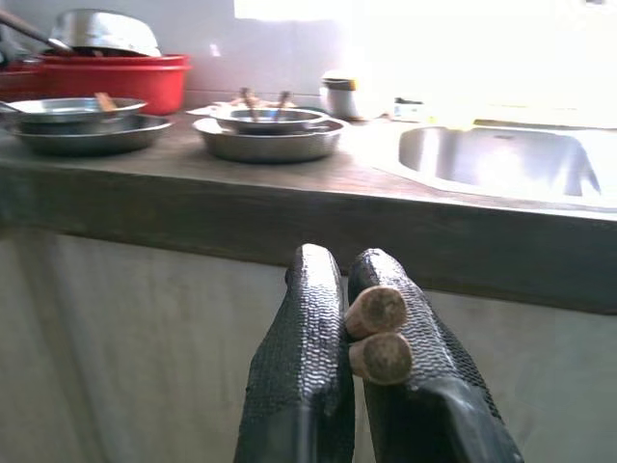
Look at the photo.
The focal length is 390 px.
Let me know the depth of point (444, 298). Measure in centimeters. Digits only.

36.5

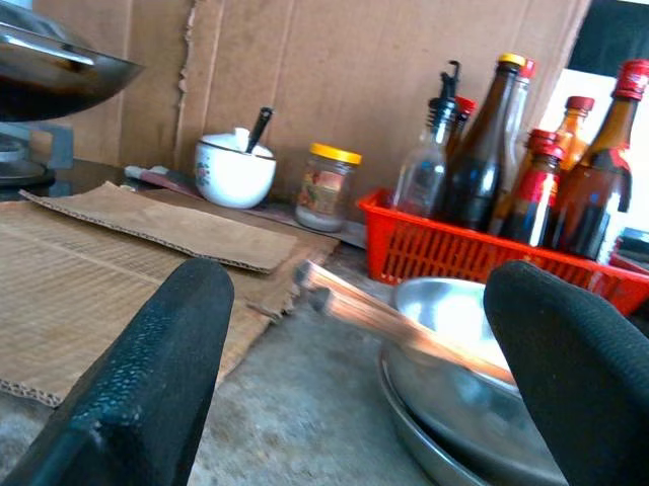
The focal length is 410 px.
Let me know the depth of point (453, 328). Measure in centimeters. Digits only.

26.4

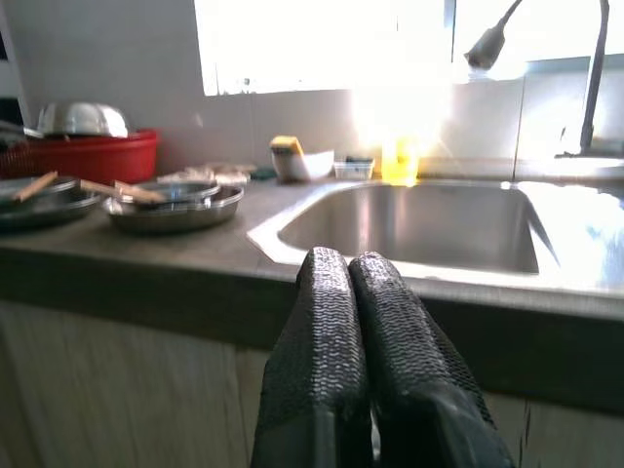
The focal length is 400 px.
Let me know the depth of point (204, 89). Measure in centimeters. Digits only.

95.1

